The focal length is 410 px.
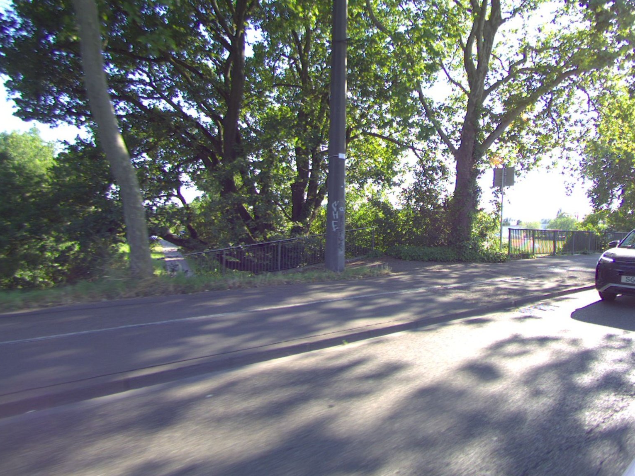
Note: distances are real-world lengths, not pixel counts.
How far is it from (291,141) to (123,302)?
803 cm

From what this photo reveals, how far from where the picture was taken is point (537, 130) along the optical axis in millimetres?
17502

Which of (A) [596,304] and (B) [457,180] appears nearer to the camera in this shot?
(A) [596,304]

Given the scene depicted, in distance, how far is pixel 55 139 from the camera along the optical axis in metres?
37.5

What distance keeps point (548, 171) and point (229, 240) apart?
55.7 ft

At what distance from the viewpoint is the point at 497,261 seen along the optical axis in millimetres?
13935

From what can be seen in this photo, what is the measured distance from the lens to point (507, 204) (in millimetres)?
18253

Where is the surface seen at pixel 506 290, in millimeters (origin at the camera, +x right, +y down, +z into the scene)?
(4069, 1097, 8676)

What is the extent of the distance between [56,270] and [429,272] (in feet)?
34.9

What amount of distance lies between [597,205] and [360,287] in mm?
46909

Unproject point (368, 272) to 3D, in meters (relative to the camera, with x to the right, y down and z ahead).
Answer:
(1.28, 0.82, 10.16)

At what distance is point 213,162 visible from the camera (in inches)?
670

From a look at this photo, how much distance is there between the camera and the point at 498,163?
1826 centimetres

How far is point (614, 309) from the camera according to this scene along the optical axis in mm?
7394

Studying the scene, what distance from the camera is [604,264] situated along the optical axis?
833 centimetres

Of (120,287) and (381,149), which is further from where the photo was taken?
(381,149)

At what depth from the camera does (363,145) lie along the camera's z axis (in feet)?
72.2

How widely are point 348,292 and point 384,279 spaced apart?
2039 mm

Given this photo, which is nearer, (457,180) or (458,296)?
(458,296)

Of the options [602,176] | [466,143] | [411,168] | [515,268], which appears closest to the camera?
[515,268]

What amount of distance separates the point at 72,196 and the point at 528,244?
57.0 ft

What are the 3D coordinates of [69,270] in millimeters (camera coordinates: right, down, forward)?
(-6914, 859, 11917)

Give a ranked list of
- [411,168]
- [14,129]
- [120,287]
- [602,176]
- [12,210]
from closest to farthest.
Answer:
1. [120,287]
2. [12,210]
3. [411,168]
4. [602,176]
5. [14,129]
